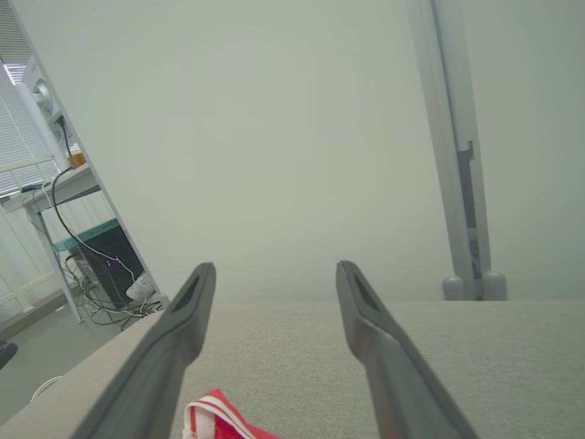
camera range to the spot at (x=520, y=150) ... 52.8 centimetres
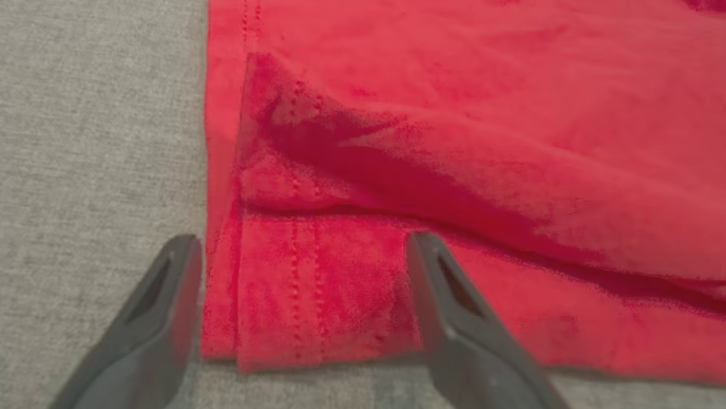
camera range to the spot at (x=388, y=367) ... 12.1 centimetres
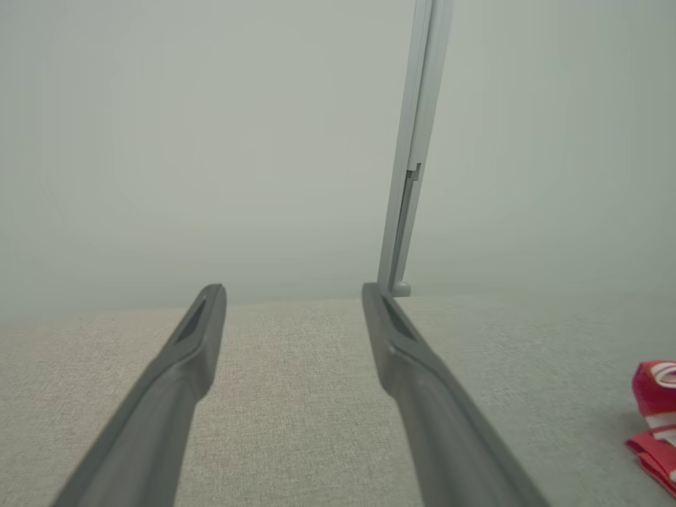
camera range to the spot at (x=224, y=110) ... 58.3 centimetres
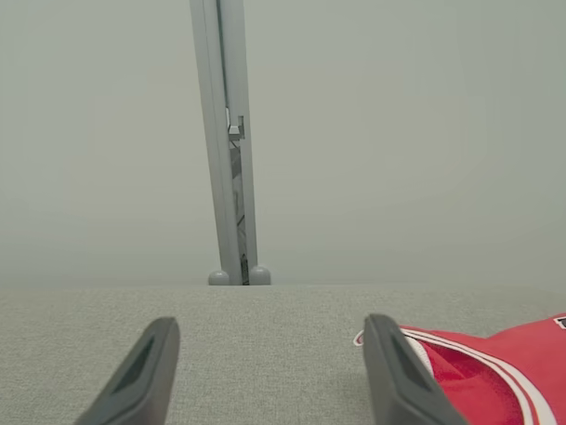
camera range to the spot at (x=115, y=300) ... 48.6 centimetres
